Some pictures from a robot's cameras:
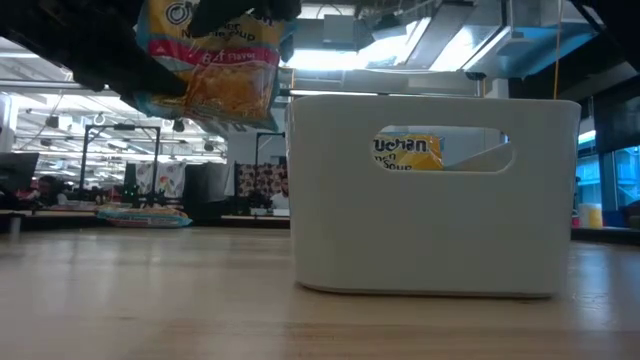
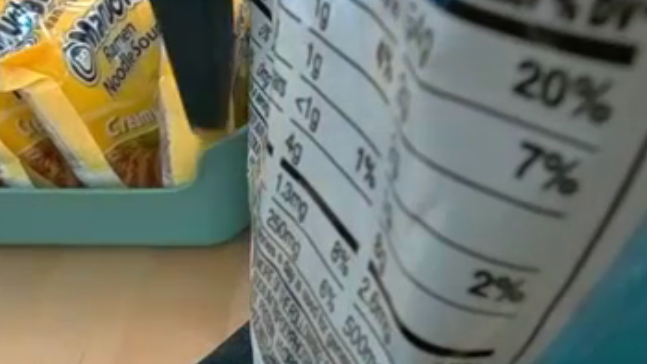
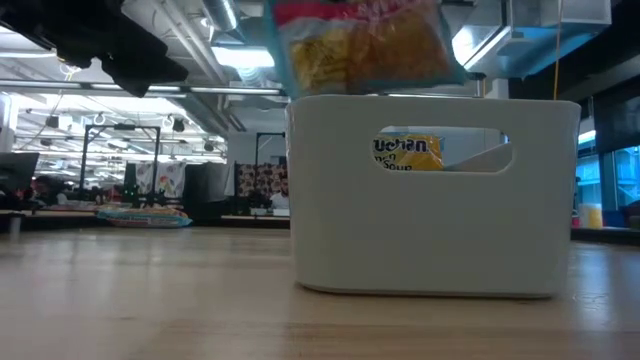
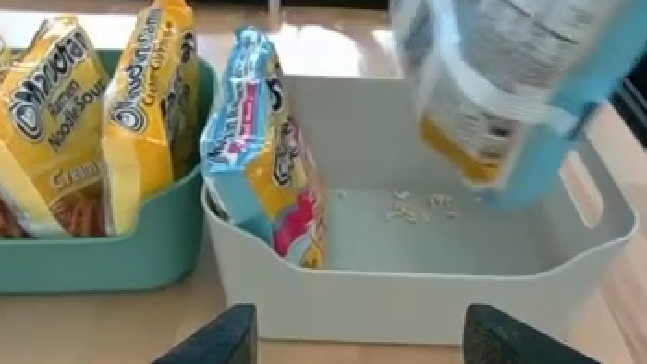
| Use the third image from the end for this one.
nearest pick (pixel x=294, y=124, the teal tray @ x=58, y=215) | Pixel x=294, y=124. |
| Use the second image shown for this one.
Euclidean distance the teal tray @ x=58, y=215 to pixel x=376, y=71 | 10.3 in. |
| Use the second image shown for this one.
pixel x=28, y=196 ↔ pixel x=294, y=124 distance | 9.6 in. |
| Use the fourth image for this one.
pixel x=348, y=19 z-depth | 25.1 in. |
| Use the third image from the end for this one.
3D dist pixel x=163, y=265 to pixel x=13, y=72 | 4.5 in. |
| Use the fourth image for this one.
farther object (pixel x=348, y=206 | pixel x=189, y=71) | Pixel x=348, y=206. |
